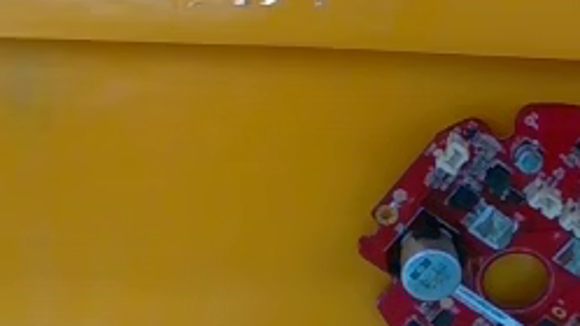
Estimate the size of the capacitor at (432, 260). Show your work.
True size ≈ 1.8 cm
Opposite edges: (432, 234), (432, 301)
Apparent size = 301 − 234 = 67 px
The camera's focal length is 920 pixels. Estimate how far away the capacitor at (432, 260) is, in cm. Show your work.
Depth = focal length × true size ÷ apparent size = 920 × 1.8 ÷ 67 = 24.7 cm
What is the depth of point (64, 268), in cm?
27.0
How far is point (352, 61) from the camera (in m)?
0.248
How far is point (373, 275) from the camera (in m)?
0.268
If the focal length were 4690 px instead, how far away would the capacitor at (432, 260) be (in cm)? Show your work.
Depth = focal length × true size ÷ apparent size = 4690 × 1.8 ÷ 67 = 126.0 cm
